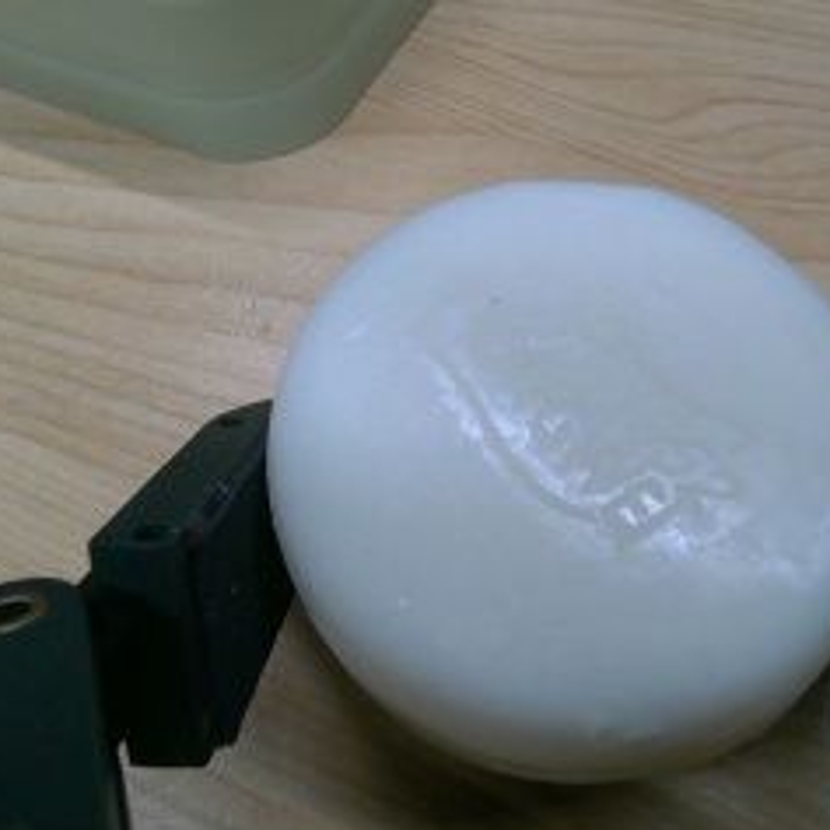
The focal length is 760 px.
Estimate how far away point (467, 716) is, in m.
0.06
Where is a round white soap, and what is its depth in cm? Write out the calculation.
Pixel: (583, 436)
Edges: (360, 259), (796, 694)
Size in the image = sqrt((796 - 360)**2 + (694 - 259)**2) = 616 px
True size ~ 5.9 cm
Depth = focal length * true size / size in the image = 760 * 5.9 / 616 = 7.3 cm
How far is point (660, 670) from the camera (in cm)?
6.2
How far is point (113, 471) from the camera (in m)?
0.11
